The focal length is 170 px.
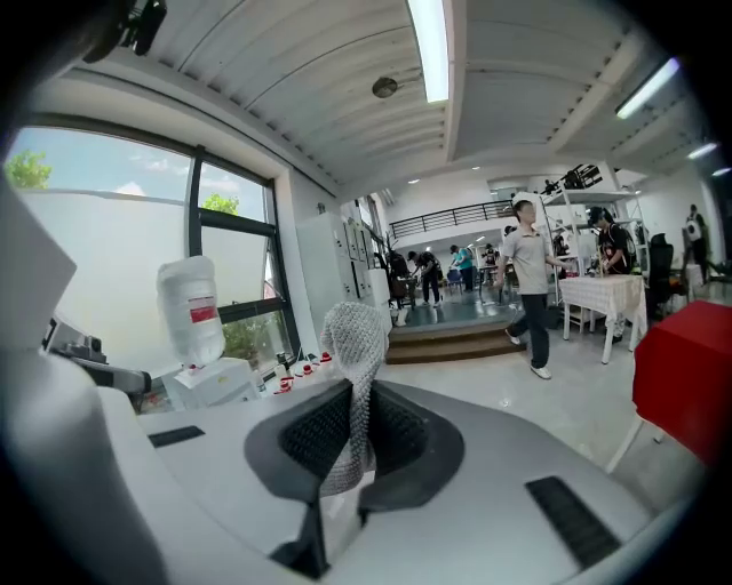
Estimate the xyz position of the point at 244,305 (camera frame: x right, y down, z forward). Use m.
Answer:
(-1.017, 0.079, 1.326)

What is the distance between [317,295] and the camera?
65.68 inches

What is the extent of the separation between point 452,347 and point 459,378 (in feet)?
1.801

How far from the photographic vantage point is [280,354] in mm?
1413

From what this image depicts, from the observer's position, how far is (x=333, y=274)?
158.0cm

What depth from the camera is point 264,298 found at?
1.635 metres

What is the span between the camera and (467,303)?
3275mm

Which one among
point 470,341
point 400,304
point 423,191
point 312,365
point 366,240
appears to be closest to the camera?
point 312,365

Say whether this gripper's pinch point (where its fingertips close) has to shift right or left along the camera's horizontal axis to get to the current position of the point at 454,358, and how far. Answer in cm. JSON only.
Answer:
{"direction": "right", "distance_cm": 112.1}

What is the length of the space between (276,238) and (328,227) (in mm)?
668

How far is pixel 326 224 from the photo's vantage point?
153.9 centimetres

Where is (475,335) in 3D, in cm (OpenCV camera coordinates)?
(150.9, 51.8, 203.3)

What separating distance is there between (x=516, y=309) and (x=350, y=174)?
11.411 ft

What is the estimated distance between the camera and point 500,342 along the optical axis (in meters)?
1.756

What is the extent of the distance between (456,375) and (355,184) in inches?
121.67

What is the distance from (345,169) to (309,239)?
5.124ft

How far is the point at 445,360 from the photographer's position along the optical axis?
1909 mm

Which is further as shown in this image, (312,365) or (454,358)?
(454,358)

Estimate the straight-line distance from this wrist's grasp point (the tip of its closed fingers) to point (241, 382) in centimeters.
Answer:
83.4

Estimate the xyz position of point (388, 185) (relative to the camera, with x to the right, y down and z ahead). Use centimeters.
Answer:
(42.1, -177.1, 246.0)

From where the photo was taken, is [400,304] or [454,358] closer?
[454,358]

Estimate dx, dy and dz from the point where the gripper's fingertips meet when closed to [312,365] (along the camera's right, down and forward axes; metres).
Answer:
(-0.415, 0.539, 1.295)

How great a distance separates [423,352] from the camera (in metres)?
2.087

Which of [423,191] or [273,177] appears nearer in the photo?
[273,177]

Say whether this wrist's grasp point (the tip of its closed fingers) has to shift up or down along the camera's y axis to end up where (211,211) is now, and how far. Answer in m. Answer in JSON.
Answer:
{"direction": "up", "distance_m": 0.747}

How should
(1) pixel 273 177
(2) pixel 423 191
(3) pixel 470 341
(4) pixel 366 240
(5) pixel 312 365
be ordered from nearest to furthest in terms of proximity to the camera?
(5) pixel 312 365 → (1) pixel 273 177 → (3) pixel 470 341 → (4) pixel 366 240 → (2) pixel 423 191

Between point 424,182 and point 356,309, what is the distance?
4.900 m
